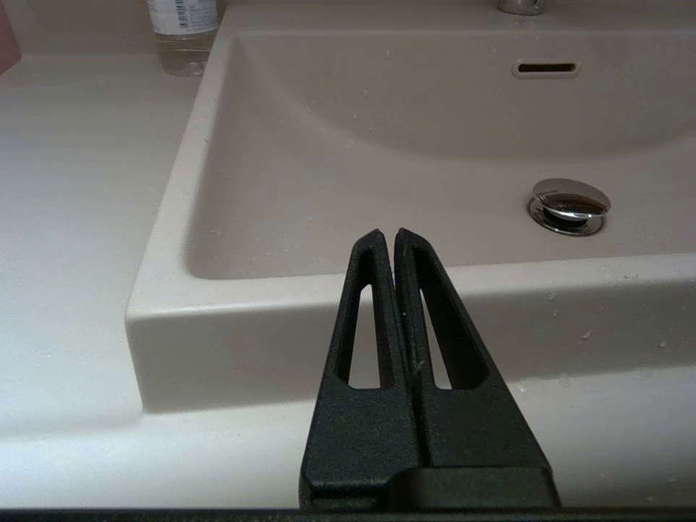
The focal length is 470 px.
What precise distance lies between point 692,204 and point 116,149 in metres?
0.500

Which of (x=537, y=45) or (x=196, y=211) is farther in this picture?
(x=537, y=45)

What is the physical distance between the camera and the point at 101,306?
0.784 ft

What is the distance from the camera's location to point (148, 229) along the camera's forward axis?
28.6cm

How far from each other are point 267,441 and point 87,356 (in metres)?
0.099

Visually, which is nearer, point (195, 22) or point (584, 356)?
point (584, 356)

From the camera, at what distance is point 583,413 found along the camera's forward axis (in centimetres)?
19.4

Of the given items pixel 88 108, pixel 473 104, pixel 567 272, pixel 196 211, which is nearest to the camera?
pixel 567 272

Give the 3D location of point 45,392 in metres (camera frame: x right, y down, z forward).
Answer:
(-0.131, 0.057, 0.200)

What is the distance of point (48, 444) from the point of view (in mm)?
181

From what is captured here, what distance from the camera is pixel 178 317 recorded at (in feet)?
0.527

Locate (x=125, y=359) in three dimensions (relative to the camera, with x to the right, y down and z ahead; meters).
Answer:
(-0.102, 0.045, 0.214)

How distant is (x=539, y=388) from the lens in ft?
0.664

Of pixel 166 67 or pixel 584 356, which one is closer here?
pixel 584 356

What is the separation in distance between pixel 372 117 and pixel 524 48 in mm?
161

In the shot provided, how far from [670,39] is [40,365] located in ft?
1.928

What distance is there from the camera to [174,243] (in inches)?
7.17

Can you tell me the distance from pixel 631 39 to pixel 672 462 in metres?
0.432

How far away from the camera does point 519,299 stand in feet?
0.566

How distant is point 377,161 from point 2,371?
1.153 ft

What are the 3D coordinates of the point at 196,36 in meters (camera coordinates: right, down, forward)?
(-0.149, -0.220, 0.460)

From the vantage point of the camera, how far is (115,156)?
1.153 feet

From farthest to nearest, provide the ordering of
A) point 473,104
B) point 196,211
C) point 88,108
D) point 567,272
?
1. point 473,104
2. point 88,108
3. point 196,211
4. point 567,272
